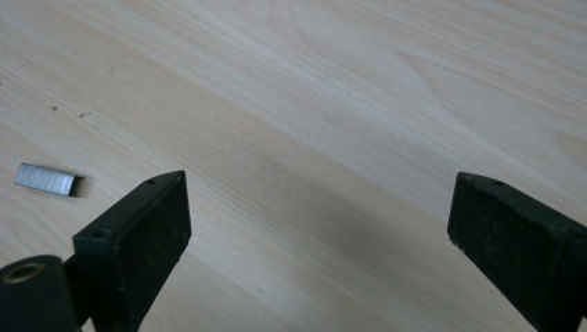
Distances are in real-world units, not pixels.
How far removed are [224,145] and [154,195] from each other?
0.09m

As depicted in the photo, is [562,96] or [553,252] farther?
[562,96]

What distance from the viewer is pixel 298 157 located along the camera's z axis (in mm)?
161

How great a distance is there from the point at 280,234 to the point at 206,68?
0.344ft

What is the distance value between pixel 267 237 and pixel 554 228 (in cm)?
11.7

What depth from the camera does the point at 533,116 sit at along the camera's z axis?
0.15 metres

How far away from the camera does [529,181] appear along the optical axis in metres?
0.15

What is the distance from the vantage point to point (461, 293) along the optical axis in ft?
0.46

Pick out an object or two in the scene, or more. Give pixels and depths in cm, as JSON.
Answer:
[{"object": "small silver staple strip", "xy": [46, 180], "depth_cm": 16.8}]

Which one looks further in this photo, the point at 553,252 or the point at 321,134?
the point at 321,134

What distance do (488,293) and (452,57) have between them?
0.12 m

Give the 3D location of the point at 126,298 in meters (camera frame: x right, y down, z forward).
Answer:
(-0.035, 0.028, 0.062)

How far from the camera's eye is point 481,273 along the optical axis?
5.58 inches

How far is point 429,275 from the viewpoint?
0.14m

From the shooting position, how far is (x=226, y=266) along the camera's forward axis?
0.511ft

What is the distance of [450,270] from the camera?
0.14 meters

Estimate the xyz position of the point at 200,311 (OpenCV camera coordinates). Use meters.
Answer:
(-0.047, 0.075, 0.153)
